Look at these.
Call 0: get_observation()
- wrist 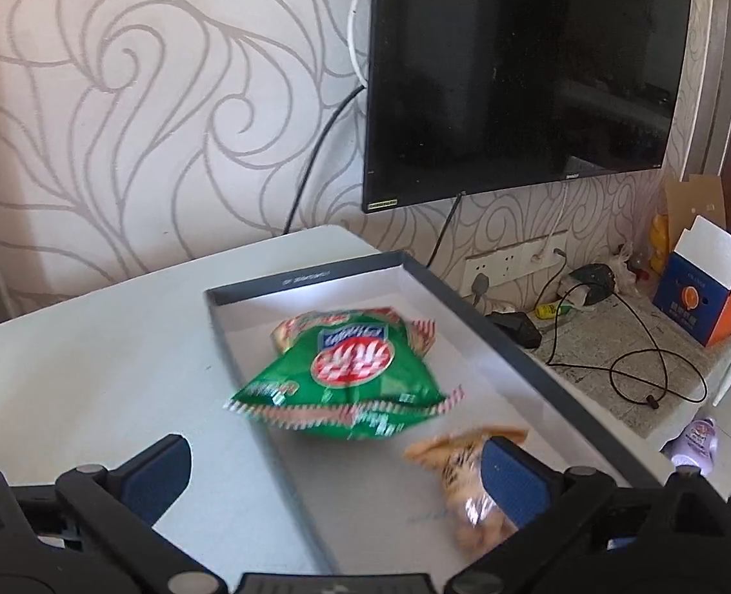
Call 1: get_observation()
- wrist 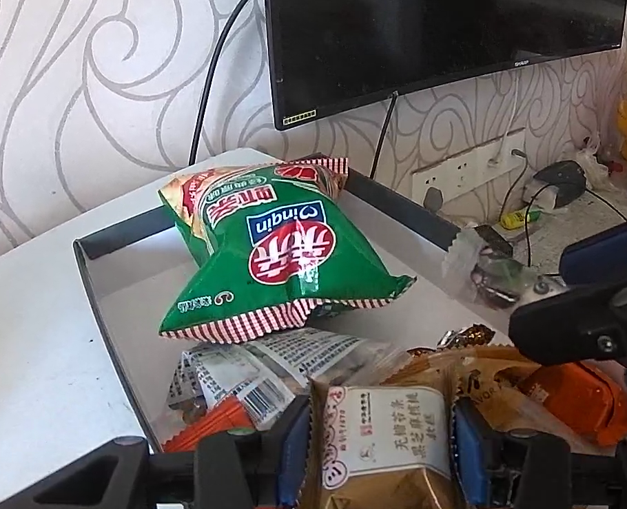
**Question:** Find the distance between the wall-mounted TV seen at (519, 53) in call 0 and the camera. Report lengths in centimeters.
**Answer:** 60.8cm

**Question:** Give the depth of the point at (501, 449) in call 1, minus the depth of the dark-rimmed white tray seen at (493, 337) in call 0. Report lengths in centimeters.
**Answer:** -22.3cm

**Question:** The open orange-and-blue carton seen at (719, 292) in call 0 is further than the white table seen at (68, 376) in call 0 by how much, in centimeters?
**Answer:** 65.3cm

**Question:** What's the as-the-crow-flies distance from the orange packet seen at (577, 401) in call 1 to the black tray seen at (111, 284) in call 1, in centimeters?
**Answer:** 25.3cm

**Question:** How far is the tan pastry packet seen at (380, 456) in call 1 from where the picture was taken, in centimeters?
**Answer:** 12.2cm

